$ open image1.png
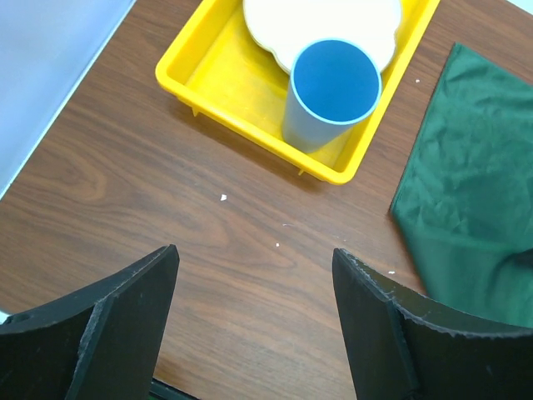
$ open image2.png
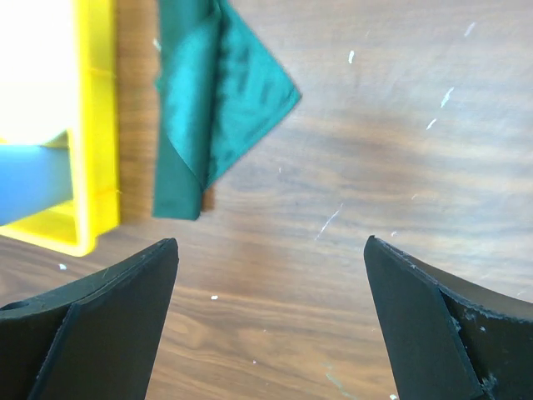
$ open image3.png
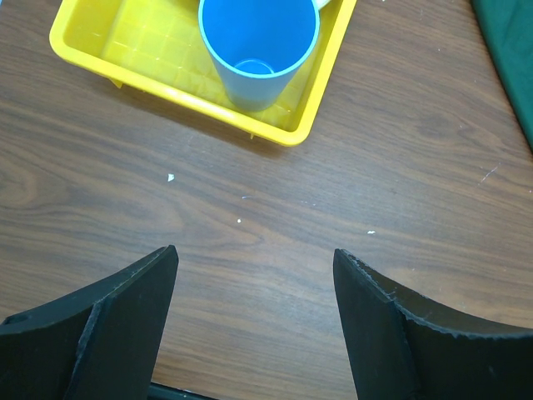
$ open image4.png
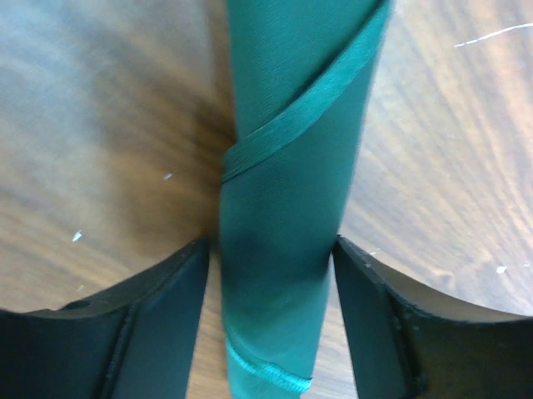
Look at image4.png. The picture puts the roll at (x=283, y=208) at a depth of 11.8 centimetres.
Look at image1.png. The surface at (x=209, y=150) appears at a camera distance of 40.7 centimetres.
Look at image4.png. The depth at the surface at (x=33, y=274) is 14.1 centimetres.
